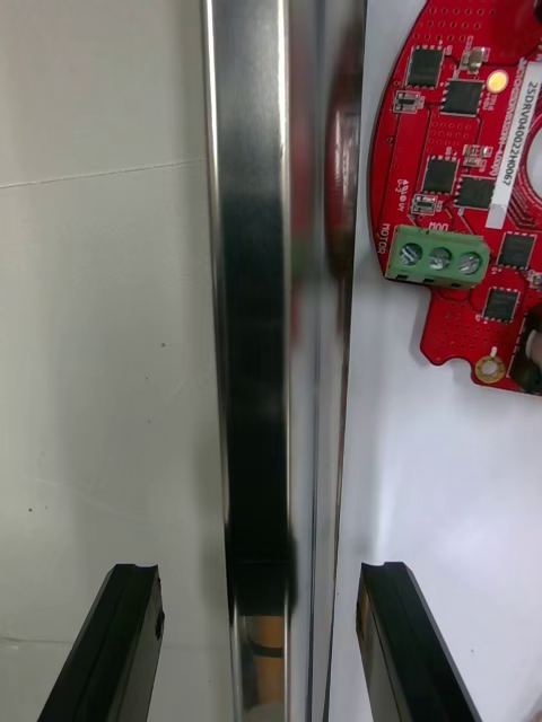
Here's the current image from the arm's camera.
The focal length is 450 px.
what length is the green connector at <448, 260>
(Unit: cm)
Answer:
1.6
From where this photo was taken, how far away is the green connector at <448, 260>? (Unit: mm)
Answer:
76
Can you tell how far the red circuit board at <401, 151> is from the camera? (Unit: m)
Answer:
0.084
